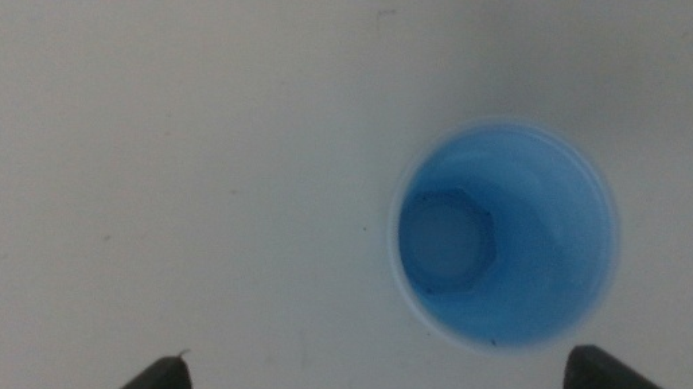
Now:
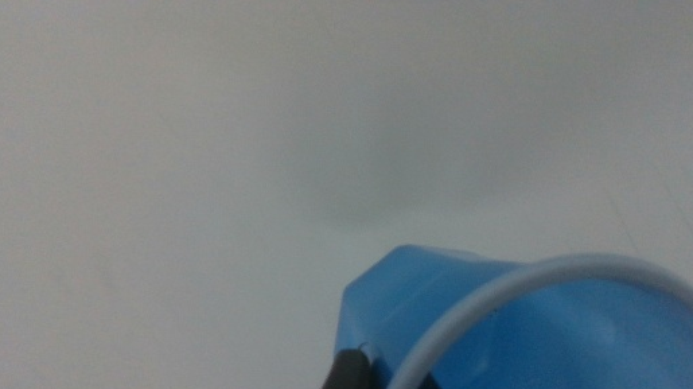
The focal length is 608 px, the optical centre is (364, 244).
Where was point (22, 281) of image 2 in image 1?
[248, 362]
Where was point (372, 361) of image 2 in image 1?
on the gripper
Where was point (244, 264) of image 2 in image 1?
[425, 367]
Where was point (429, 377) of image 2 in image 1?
on the gripper
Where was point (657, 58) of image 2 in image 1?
out of view
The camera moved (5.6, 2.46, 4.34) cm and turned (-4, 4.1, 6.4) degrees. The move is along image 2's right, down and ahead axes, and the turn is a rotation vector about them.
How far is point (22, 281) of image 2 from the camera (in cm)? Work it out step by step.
In image 1: (248, 362)
Lens distortion: small
Corrected for the turn = (248, 362) rotated by (4, -4.1, -6.4) degrees = (216, 335)
Parallax in x = 216 − 22 = 194 px
Pixels from centre = 216 − 364 = -148 px
Depth = (focal length × move right − pixels from centre × move ahead) / parallax = (608 × 5.6 − (-148) × 4.34) / 194 = (3404.8 − (-642.32)) / 194 = 4047.12 / 194 = 20.9 cm
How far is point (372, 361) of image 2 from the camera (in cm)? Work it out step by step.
In image 1: it moves with the camera, so can't triangulate
Estimated depth ≈ 11.3 cm
